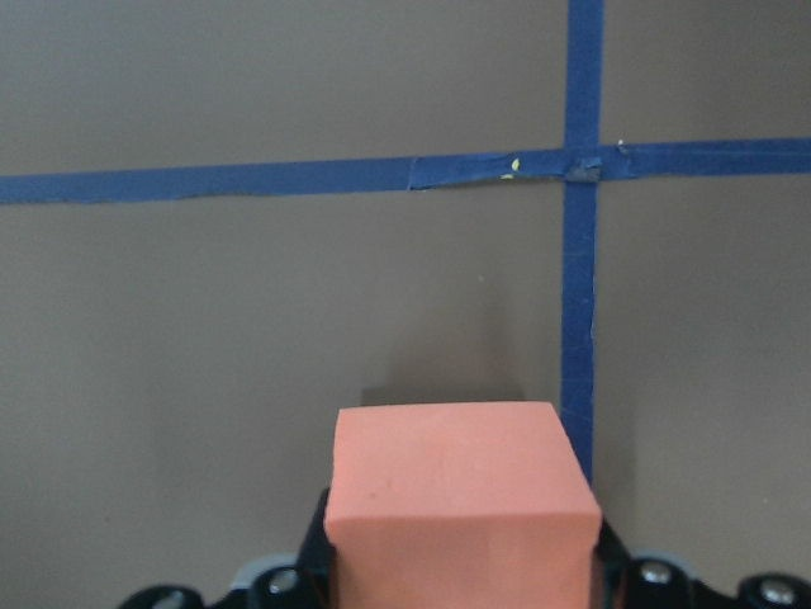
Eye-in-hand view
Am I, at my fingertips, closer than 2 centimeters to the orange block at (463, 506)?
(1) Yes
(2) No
2
